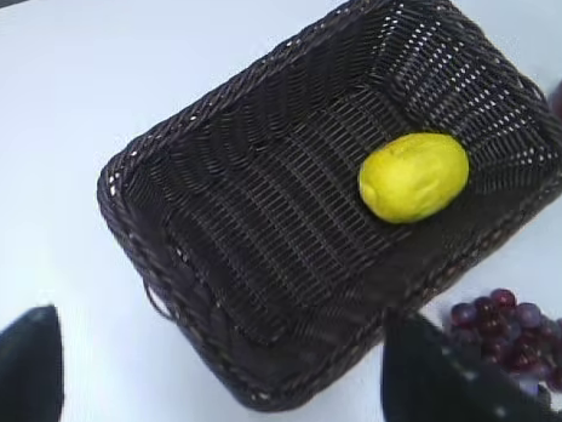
The real-world width of the lemon is close to 89 millimetres.
The image puts the lemon at a depth of 463 millimetres.
